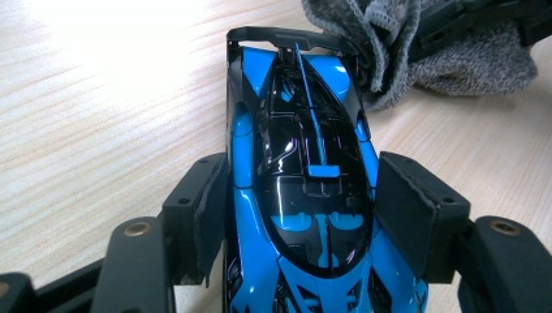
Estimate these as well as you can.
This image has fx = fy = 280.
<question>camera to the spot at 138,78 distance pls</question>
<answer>157 millimeters</answer>
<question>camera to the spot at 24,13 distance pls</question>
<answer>172 millimeters</answer>
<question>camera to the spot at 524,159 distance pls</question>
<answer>168 millimeters</answer>
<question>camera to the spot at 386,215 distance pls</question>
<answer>85 millimeters</answer>
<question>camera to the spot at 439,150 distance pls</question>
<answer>162 millimeters</answer>
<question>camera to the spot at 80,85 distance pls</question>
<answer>148 millimeters</answer>
